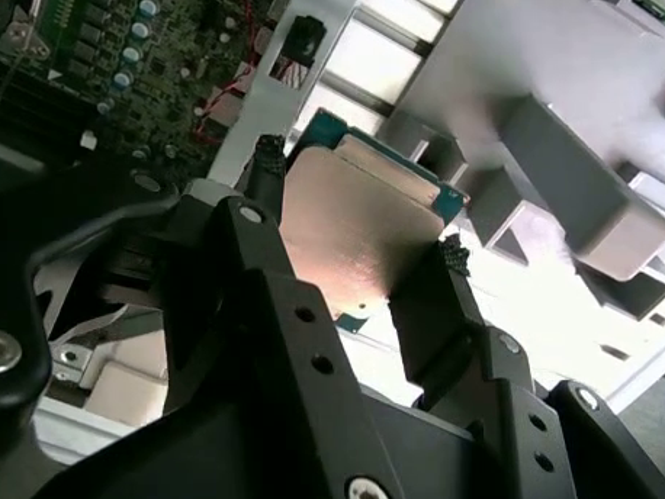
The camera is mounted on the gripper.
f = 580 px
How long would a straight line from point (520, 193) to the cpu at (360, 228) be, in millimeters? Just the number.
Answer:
213
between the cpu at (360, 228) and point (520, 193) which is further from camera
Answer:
point (520, 193)
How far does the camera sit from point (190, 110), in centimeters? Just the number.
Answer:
32.0
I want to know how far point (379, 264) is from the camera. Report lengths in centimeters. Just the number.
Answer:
15.4
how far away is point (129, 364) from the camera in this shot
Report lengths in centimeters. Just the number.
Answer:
22.3
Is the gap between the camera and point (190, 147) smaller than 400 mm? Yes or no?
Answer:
Yes
